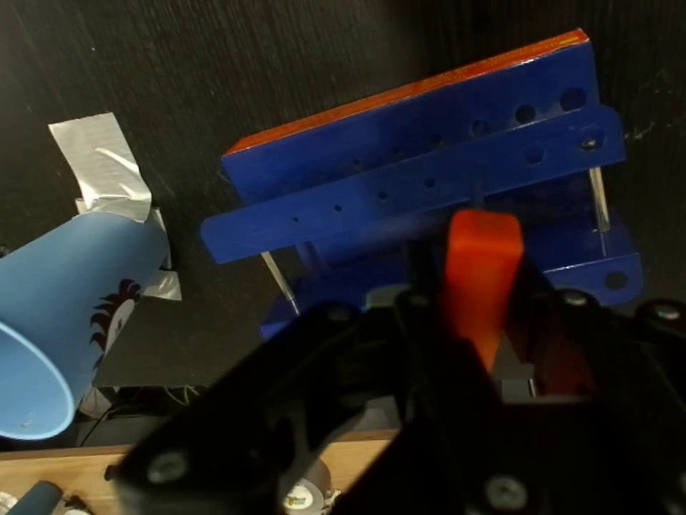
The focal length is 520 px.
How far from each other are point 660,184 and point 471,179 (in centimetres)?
13.4

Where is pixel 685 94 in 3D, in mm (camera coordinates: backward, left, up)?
(-240, -163, 78)

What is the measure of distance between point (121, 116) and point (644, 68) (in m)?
0.28

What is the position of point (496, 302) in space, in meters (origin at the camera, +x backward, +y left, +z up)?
(-0.144, -0.043, -0.012)

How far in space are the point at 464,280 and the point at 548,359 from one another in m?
0.03

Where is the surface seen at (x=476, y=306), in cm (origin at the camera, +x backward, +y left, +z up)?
(-14.5, -3.8, -1.4)

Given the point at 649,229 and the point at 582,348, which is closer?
the point at 582,348

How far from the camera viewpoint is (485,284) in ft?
0.46

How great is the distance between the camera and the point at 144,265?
1.107ft

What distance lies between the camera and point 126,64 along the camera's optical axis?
0.30m

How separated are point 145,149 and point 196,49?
0.246 feet

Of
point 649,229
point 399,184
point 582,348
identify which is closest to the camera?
point 582,348

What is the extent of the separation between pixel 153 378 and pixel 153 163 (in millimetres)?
198

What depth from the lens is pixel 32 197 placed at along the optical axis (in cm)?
37.0

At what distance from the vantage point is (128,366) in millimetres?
445

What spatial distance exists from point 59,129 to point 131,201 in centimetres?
5.8

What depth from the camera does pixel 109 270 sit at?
309 millimetres

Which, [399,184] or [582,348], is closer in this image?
[582,348]

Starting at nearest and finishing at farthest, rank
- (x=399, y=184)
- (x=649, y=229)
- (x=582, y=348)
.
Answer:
1. (x=582, y=348)
2. (x=399, y=184)
3. (x=649, y=229)

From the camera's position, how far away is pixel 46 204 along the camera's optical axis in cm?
37.1

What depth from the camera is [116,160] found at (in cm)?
34.0

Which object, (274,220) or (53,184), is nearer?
(274,220)

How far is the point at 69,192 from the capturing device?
36.2 cm
